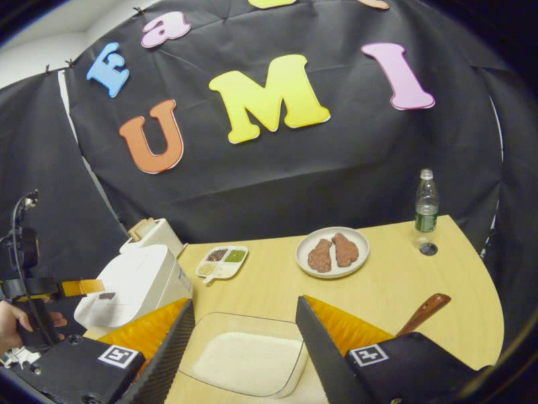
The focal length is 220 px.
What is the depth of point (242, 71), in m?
0.582
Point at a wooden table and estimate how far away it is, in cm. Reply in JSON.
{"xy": [383, 287], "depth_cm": 37.1}
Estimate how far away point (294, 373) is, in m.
0.262
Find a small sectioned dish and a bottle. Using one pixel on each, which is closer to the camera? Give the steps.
Small sectioned dish: pixel (220, 263), depth ≈ 65.2 cm
Bottle: pixel (426, 203), depth ≈ 36.0 cm
Comparison: 36.0 < 65.2
Answer: bottle
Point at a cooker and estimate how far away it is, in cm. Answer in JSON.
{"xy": [137, 283], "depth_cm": 40.7}
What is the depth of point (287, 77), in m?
0.558
